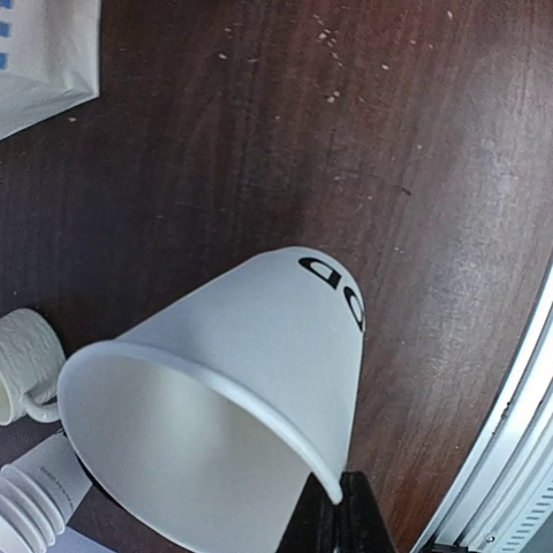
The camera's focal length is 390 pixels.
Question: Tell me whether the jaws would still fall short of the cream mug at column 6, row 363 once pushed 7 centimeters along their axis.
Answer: yes

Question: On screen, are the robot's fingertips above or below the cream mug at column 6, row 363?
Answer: below

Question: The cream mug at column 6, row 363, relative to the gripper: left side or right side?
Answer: left

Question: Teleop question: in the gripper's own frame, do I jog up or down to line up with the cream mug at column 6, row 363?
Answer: down

